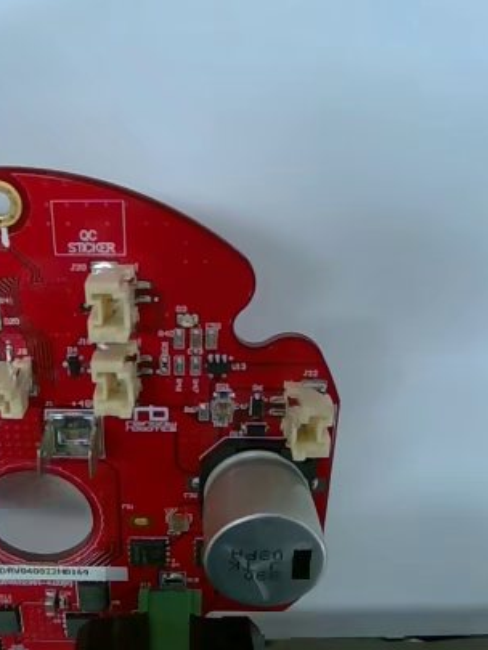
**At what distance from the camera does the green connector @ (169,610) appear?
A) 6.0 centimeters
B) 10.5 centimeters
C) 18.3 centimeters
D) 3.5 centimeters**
B

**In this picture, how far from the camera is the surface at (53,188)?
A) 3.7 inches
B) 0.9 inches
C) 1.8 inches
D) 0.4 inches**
A

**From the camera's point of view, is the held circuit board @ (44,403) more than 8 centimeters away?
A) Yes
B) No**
A

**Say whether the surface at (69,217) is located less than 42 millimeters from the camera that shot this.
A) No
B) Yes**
A

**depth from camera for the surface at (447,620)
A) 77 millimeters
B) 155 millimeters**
B

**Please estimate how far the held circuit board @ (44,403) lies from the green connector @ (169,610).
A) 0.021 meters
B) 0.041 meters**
B

